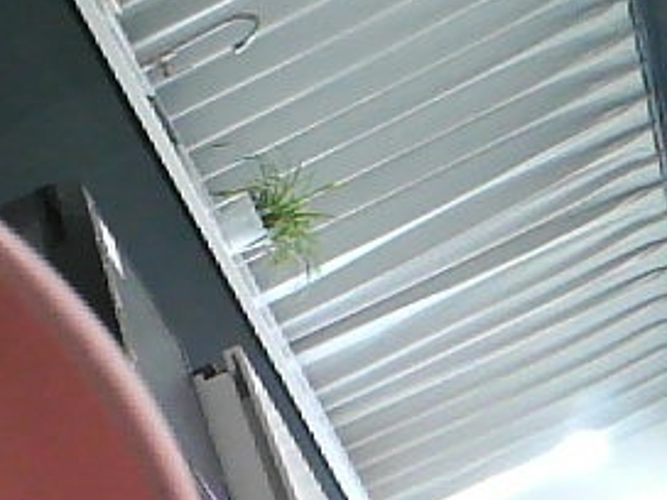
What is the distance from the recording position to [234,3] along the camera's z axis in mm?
4031

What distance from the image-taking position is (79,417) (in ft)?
0.456

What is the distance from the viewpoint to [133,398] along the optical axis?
114 mm

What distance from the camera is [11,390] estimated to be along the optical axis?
0.472ft

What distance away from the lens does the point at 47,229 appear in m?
2.136

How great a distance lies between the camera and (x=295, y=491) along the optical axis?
2201 millimetres

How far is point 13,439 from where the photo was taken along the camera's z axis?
0.487 feet

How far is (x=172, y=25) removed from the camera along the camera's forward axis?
399.9cm
